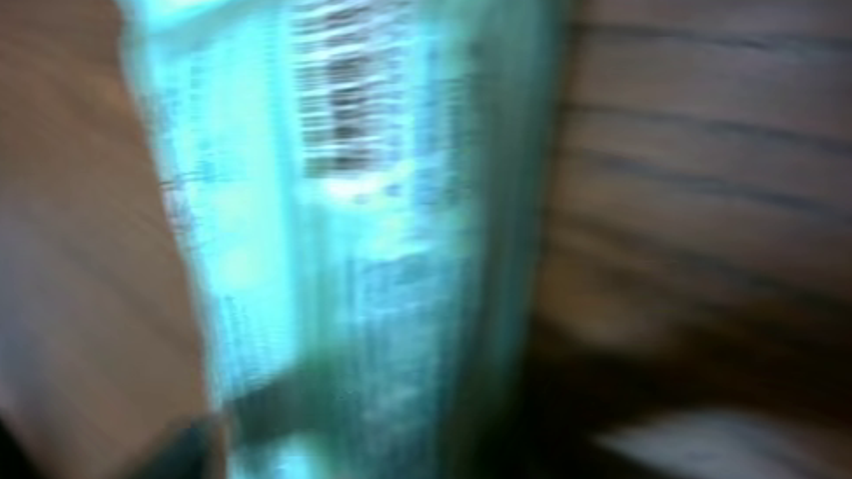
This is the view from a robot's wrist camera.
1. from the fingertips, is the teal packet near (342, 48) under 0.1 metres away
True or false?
true
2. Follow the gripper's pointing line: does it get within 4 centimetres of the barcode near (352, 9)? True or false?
false
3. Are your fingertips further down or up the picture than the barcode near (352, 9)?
down
